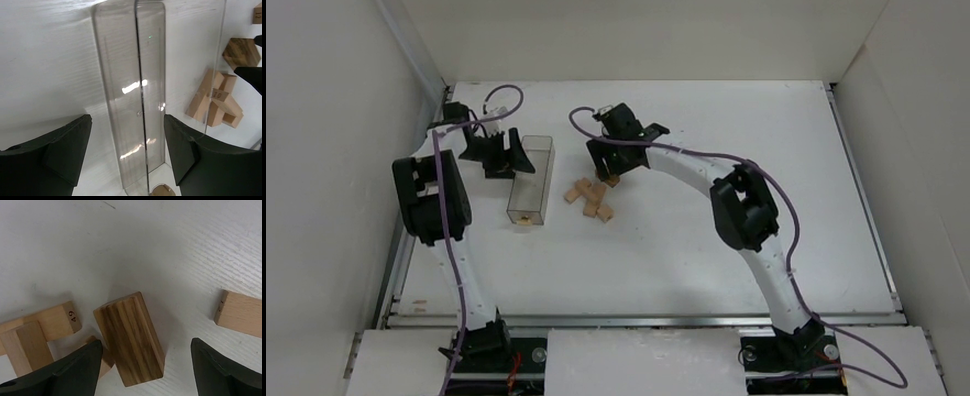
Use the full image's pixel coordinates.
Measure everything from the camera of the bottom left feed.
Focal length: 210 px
Query: Sideways adjustment for the heaped wood blocks @ (x=30, y=336) (cm)? Count left as positive.
Result: 8.3
Query: Which way must you shift to be aligned with the dark-grained block @ (x=129, y=338): left or right?
Result: left
